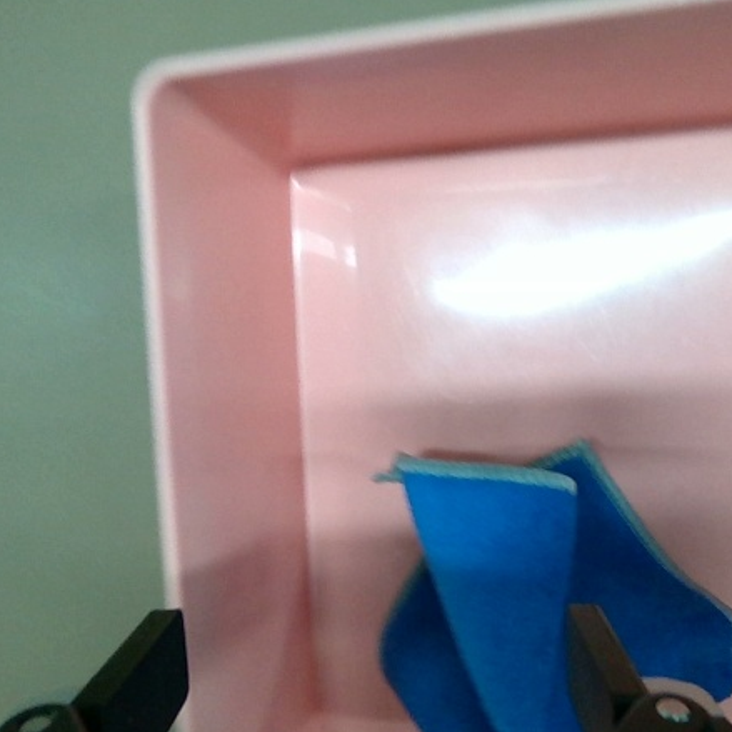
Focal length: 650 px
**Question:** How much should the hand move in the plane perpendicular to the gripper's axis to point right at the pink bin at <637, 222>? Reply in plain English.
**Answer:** Move 10.4 centimeters to the right and 11.3 centimeters up.

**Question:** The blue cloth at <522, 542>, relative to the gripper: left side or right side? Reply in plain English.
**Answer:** Right, no doubt.

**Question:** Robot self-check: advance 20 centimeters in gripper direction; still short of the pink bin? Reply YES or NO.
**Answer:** NO

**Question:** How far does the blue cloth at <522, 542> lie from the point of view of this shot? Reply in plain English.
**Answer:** It's roughly 22.6 centimeters from the lens.

